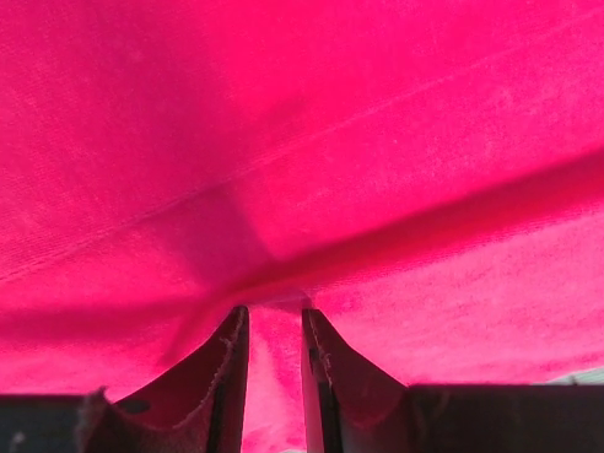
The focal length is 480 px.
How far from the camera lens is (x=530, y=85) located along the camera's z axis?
0.363ft

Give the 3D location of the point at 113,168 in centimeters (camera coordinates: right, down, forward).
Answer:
(-4.4, -1.3, 11.1)

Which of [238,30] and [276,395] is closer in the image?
[238,30]

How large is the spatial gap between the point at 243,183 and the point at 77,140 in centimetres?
3.8

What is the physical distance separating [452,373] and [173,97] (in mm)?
153

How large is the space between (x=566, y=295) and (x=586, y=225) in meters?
0.03

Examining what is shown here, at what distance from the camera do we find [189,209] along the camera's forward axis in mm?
121

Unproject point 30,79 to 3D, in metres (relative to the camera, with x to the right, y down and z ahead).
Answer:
(-0.053, -0.029, 0.094)

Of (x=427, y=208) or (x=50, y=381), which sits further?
(x=50, y=381)

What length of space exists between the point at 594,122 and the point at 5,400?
0.437 feet

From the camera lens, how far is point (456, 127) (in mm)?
117

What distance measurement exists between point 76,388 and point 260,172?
111mm

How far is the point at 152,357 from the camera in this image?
6.27 inches

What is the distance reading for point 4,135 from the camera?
101 mm

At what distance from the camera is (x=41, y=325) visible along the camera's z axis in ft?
0.46

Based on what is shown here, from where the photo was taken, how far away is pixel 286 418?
0.20 meters

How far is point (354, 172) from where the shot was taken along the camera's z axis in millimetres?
121

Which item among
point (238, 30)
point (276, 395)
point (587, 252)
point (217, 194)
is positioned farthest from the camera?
point (276, 395)

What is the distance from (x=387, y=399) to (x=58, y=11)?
88 millimetres

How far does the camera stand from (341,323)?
0.16 meters

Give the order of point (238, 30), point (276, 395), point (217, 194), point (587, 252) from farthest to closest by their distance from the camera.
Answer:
1. point (276, 395)
2. point (587, 252)
3. point (217, 194)
4. point (238, 30)

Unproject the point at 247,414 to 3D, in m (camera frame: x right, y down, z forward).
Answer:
(-0.023, 0.078, 0.194)

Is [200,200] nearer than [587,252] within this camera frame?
Yes
